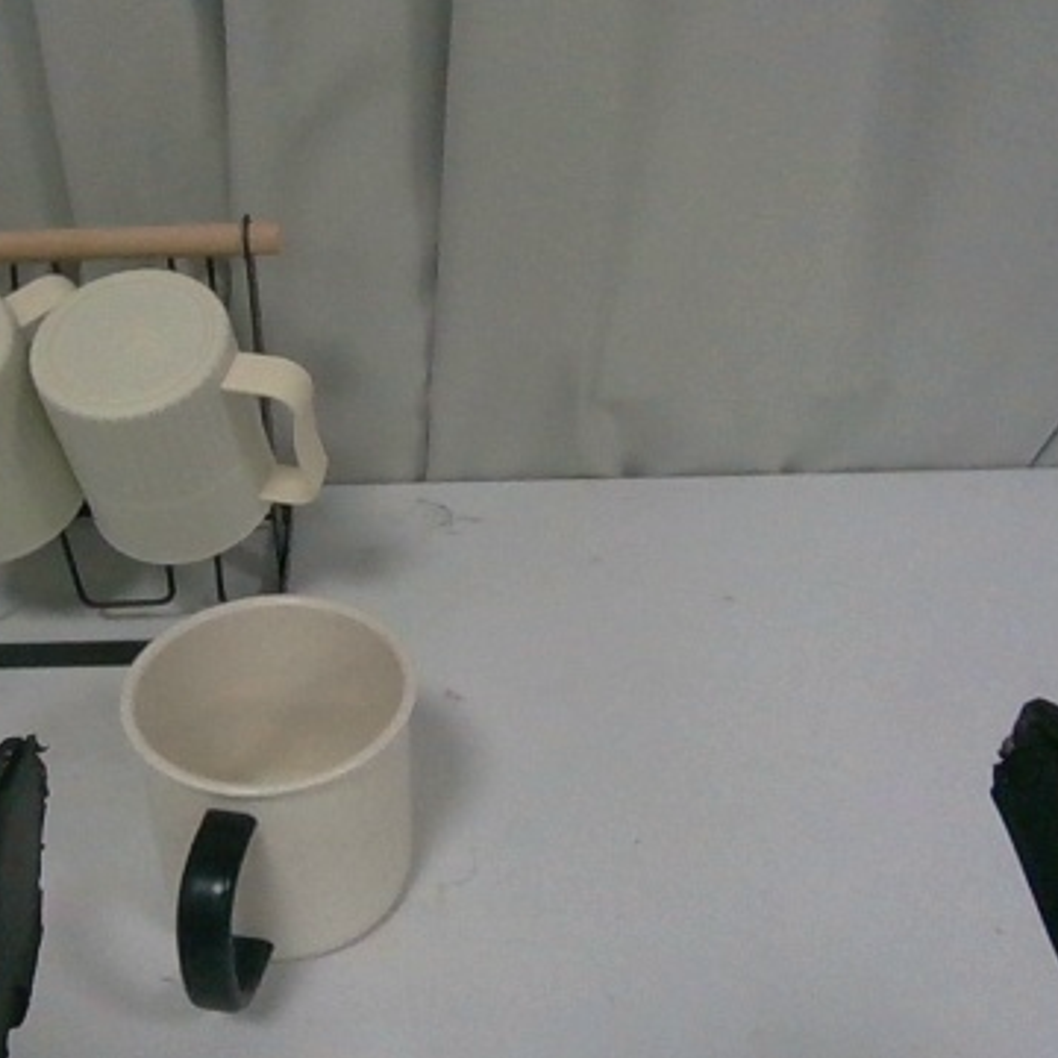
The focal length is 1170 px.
- width of the cup near (154, 395) in scene (cm): 8.8
